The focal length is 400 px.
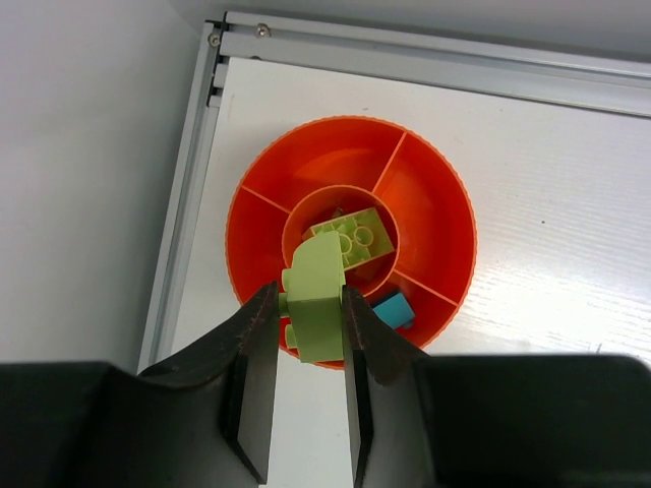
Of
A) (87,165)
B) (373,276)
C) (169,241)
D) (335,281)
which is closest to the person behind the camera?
(335,281)

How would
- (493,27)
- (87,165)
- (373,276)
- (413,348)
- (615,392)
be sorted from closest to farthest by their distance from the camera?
(615,392), (413,348), (373,276), (493,27), (87,165)

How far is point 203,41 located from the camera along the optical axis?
0.375m

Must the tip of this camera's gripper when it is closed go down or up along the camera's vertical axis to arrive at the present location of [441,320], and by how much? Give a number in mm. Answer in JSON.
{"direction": "down", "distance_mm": 25}

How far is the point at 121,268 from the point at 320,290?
323mm

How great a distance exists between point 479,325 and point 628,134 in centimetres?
17.9

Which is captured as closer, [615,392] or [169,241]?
[615,392]

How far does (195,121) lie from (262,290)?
0.287 meters

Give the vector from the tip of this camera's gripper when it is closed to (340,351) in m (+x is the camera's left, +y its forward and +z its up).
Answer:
(-0.011, 0.005, -0.023)

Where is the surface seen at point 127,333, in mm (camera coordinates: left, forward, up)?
(212, 416, -94)

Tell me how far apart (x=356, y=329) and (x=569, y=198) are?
0.892 feet

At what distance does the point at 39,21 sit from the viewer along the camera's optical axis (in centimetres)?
26.5

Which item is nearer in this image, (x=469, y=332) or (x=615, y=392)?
(x=615, y=392)

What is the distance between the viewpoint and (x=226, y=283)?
0.342 meters

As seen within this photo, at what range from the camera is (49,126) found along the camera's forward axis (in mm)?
289

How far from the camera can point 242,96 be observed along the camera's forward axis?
1.113 feet

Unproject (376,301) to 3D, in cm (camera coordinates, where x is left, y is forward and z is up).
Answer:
(-3.2, 26.9, -3.8)

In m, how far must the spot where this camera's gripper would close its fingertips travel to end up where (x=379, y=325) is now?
0.052

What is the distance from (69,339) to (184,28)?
31.9 cm

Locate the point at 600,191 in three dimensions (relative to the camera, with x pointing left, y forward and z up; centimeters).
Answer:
(-20.3, 29.6, 4.0)

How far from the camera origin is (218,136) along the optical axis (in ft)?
1.123

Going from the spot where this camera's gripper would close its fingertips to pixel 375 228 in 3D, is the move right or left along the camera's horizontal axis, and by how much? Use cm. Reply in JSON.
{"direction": "right", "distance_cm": 3.4}

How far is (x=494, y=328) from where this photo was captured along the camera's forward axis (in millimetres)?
308

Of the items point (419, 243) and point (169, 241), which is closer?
point (419, 243)

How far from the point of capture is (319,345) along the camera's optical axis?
0.499ft

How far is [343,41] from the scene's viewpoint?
340mm
